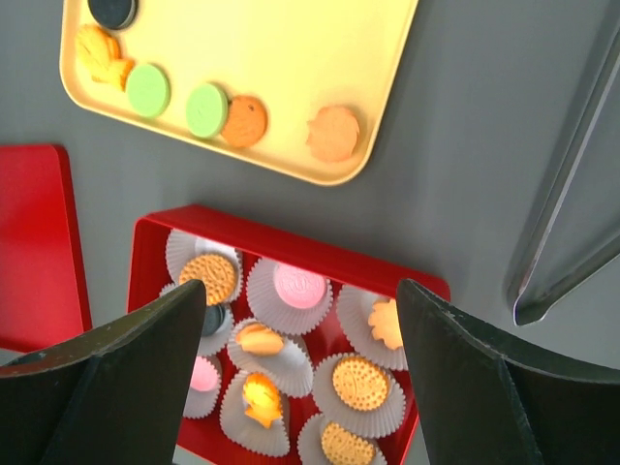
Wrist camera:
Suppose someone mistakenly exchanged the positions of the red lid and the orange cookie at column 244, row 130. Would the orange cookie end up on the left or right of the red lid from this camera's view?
left
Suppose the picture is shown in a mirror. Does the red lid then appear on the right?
yes
